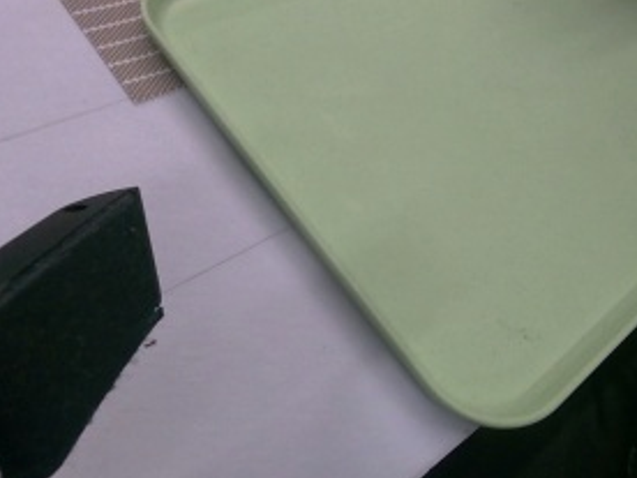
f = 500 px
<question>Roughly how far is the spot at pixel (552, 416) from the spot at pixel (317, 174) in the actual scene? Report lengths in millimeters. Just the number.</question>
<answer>165</answer>
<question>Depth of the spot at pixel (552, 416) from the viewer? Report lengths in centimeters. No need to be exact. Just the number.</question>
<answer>24</answer>
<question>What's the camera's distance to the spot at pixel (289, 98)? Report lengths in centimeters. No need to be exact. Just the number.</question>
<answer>24</answer>
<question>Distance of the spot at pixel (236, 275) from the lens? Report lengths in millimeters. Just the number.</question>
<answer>196</answer>
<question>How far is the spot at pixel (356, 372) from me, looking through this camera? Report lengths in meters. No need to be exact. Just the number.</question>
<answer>0.18</answer>
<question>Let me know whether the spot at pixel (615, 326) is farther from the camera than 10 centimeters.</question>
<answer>Yep.</answer>
